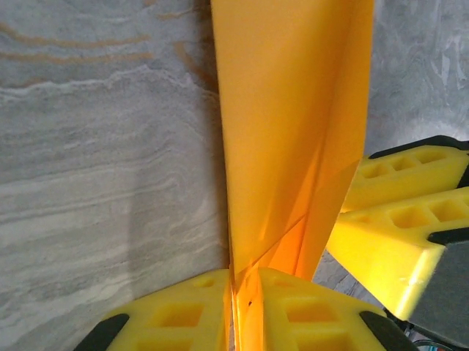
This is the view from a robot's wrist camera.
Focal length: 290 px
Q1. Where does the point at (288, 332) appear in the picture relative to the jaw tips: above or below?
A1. below

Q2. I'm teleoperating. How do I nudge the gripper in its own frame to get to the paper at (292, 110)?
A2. right: 0.017 m, up: 0.049 m, forward: 0.033 m

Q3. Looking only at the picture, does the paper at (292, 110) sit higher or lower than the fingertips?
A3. higher

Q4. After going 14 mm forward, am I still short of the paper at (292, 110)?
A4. yes

